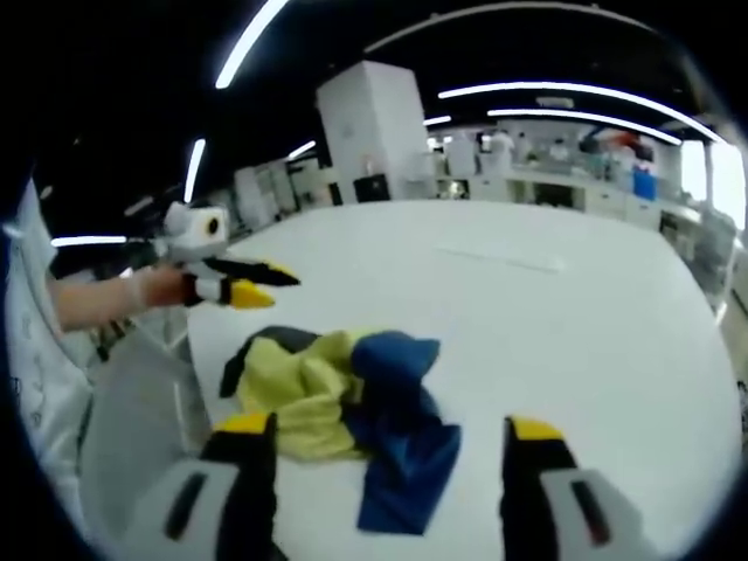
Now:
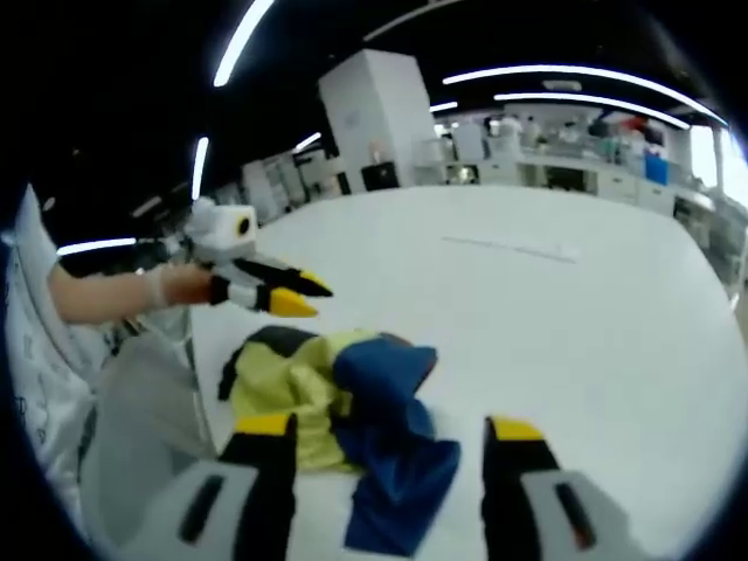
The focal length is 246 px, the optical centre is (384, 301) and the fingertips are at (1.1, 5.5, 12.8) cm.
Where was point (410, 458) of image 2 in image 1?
[418, 440]
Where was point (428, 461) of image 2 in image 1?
[434, 441]
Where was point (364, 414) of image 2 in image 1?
[375, 400]
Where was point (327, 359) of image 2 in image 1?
[344, 350]
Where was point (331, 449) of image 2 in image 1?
[341, 436]
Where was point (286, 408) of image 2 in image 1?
[295, 400]
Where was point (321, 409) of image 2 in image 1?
[335, 397]
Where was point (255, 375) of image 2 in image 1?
[265, 370]
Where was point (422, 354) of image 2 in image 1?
[430, 345]
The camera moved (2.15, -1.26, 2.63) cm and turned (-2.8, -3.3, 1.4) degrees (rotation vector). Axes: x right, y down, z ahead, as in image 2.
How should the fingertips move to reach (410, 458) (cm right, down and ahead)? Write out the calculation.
Same point in image 1: (418, 440)
Lens distortion: too large to triangulate
Depth by eye ≈ 14.9 cm
Right of the camera ≈ 1.9 cm
Down from the camera ≈ 11.2 cm
Offset = (right, down, depth) - fingertips = (1.9, 11.2, 14.9) - (1.1, 5.5, 12.8) = (0.8, 5.7, 2.1) cm
Would closing now pinch that exact spot? no
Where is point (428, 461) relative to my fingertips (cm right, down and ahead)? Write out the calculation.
Same point in image 1: (434, 441)
Lens distortion: too large to triangulate
Depth by eye ≈ 15.7 cm
Right of the camera ≈ 3.3 cm
Down from the camera ≈ 12.2 cm
Offset = (right, down, depth) - fingertips = (3.3, 12.2, 15.7) - (1.1, 5.5, 12.8) = (2.2, 6.7, 2.9) cm
Would closing now pinch that exact spot? no
